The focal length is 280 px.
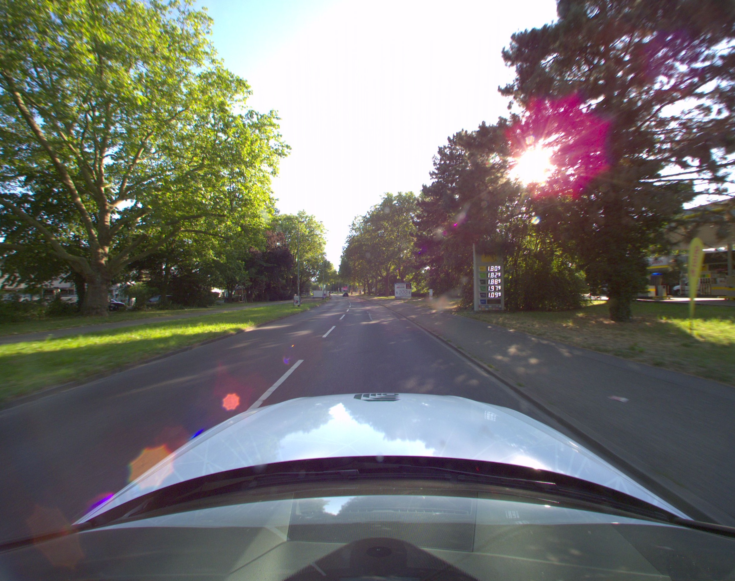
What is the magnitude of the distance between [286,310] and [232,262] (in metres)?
8.14

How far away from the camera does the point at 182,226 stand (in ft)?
61.5

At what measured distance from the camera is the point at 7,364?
5562 mm

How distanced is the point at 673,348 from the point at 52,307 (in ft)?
93.9

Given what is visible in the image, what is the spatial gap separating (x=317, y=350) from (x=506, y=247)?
12636 mm

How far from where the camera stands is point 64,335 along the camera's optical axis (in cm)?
1046

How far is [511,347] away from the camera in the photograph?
7.07 m

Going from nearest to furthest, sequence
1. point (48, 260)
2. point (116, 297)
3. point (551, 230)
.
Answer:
point (551, 230)
point (48, 260)
point (116, 297)

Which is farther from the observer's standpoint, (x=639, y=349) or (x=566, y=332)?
(x=566, y=332)

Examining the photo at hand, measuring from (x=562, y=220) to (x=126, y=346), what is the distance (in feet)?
59.9

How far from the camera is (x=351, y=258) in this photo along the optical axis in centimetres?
6606

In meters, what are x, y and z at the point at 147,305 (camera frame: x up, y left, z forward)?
(-1.41, 19.39, 23.64)

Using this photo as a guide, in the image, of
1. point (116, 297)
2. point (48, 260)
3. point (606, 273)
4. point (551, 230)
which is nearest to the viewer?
point (606, 273)

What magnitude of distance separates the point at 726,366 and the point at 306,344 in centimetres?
851

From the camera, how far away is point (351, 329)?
36.4ft

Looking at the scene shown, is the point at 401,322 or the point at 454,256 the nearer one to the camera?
the point at 401,322

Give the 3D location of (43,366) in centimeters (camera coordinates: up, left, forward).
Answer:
(-153, 655, 547)

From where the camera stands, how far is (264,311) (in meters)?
21.6

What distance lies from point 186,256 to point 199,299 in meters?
5.12

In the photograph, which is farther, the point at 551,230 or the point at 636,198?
the point at 551,230

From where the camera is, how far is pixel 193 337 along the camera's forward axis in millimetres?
8982

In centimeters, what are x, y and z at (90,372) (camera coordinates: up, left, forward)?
(-157, 538, 525)

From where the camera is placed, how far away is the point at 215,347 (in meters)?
8.11
